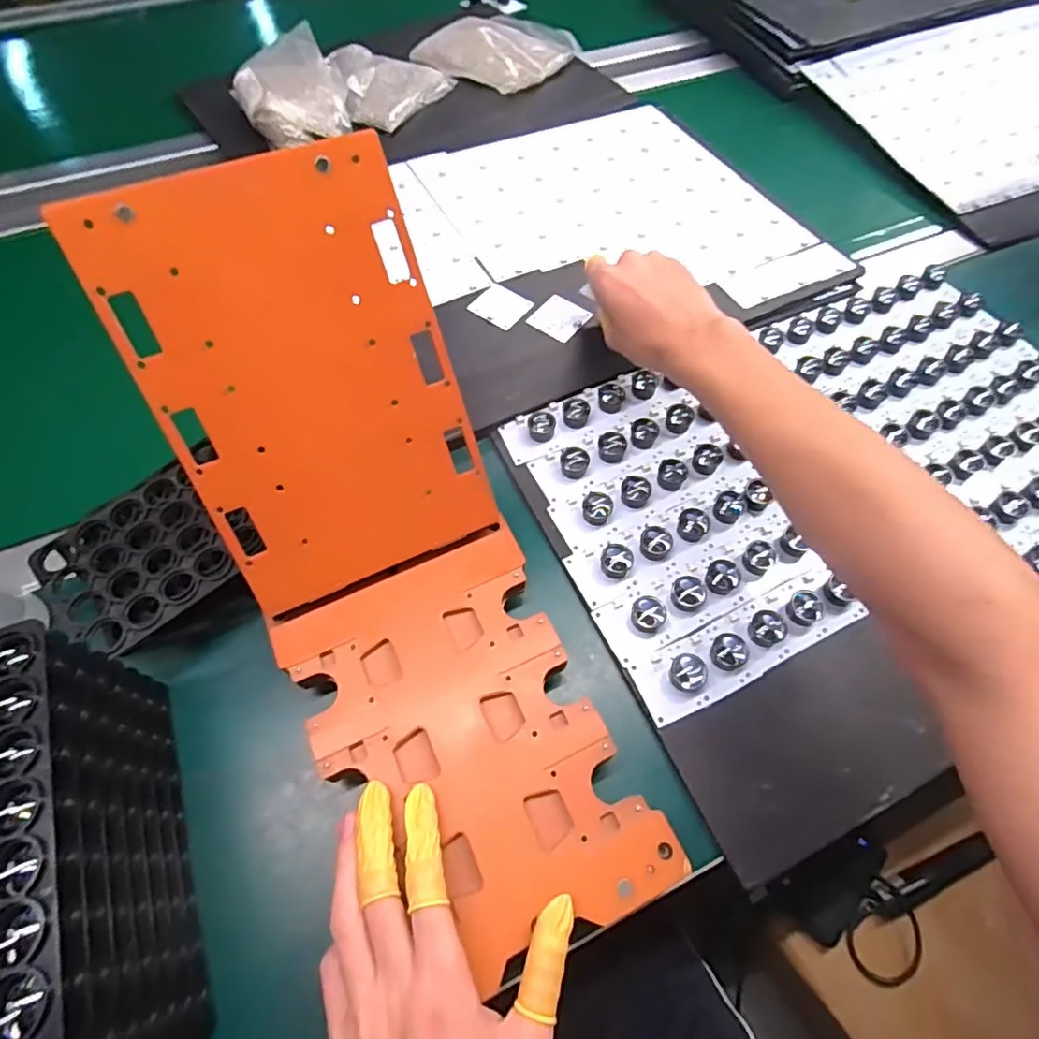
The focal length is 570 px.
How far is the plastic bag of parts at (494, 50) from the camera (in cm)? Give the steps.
Edges: (409, 57), (579, 50)
Actual size ≈ 22.9 cm
Apparent size = √((579 − 409)² + (57 − 50)²) = 170 px
Distance from the camera = focal length × actual size ÷ apparent size = 570 × 22.9 ÷ 170 = 76.8 cm
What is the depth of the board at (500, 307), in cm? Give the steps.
Edges: (467, 307), (533, 302)
Actual size ≈ 6.2 cm
Apparent size = √((533 − 467)² + (307 − 302)²) = 66 px
Distance from the camera = focal length × actual size ÷ apparent size = 570 × 6.2 ÷ 66 = 53.5 cm
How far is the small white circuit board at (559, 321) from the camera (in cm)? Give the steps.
Edges: (525, 322), (593, 313)
Actual size ≈ 6.3 cm
Apparent size = √((593 − 525)² + (322 − 313)²) = 69 px
Distance from the camera = focal length × actual size ÷ apparent size = 570 × 6.3 ÷ 69 = 52.0 cm
